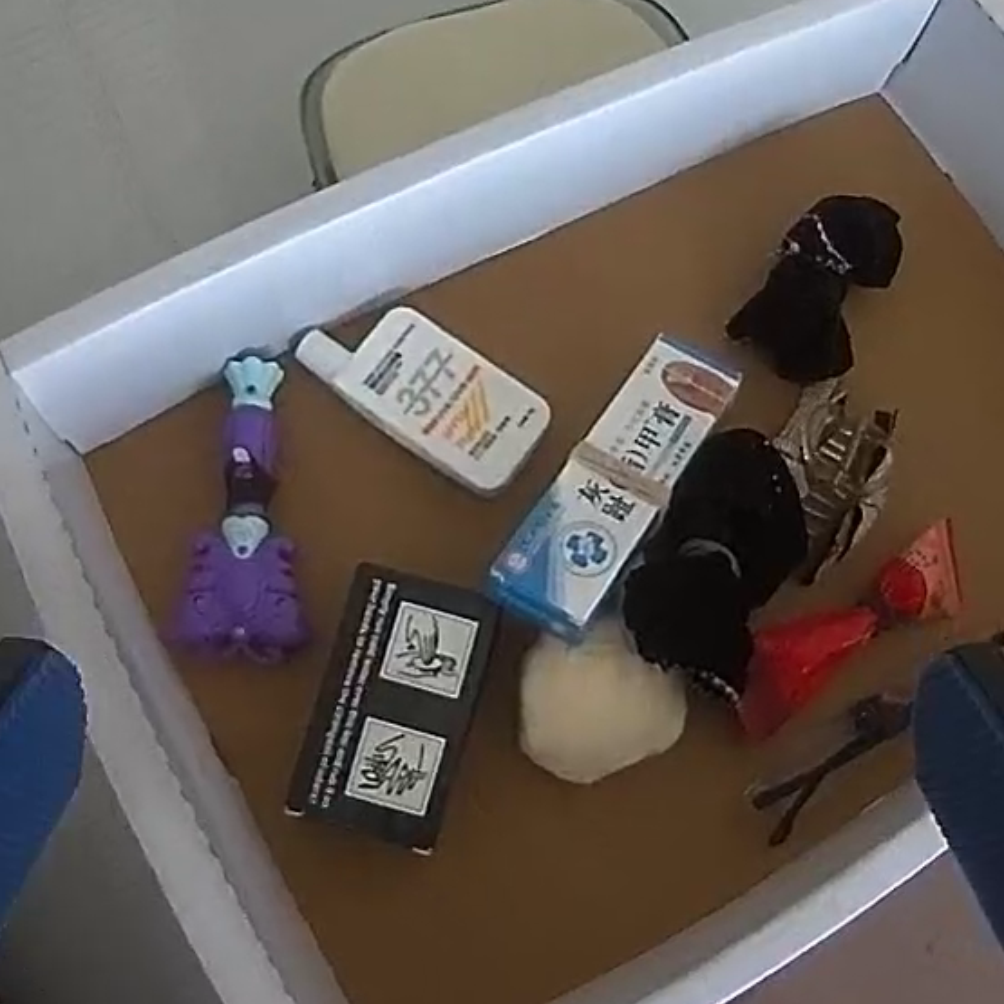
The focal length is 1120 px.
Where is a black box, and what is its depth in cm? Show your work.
Position in the image: (389, 722)
Edge pixels: (324, 685), (469, 729)
Size in pixels = √((469 - 324)² + (729 - 685)²) = 152 px
Physical size ≈ 5.7 cm
Depth = focal length × physical size / size in pixels = 1120 × 5.7 / 152 = 42.0 cm
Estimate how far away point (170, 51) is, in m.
1.194
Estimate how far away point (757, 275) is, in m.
0.522
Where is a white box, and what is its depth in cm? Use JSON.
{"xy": [932, 37], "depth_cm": 51.9}
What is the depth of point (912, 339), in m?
0.514
